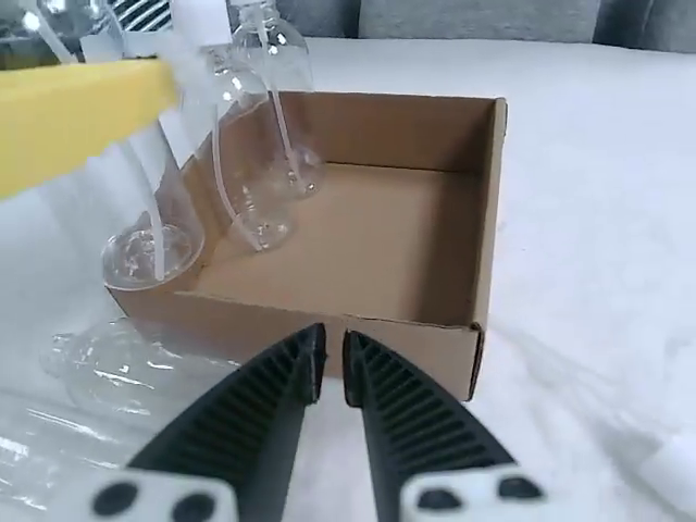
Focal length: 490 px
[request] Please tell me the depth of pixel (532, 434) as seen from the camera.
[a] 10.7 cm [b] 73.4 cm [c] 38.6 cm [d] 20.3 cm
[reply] [d]
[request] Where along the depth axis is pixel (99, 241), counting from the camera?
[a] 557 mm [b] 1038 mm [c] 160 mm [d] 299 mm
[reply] [d]
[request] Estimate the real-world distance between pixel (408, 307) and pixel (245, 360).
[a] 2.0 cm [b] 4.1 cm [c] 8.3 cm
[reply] [c]
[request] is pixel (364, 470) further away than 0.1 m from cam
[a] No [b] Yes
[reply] [b]
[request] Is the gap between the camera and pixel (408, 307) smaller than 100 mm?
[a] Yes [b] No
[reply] [b]
